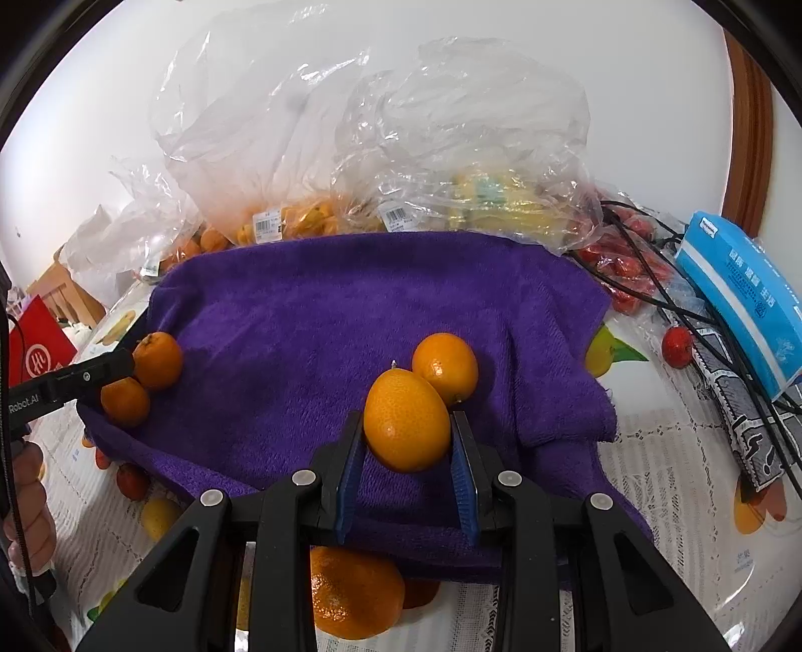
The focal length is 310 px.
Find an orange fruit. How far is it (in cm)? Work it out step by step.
Pixel: (444, 358)
Endpoints: (423, 340), (473, 391)
Span in pixels = √((473 − 423)² + (391 − 340)²) = 71 px
Actual span ≈ 3.5 cm
Depth = focal length × actual span ÷ span in pixels = 310 × 3.5 ÷ 71 = 15.3 cm
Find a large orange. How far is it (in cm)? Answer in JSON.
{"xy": [407, 426], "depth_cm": 9.8}
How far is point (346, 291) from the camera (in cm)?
23.7
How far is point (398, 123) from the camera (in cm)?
18.1
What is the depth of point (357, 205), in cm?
25.2
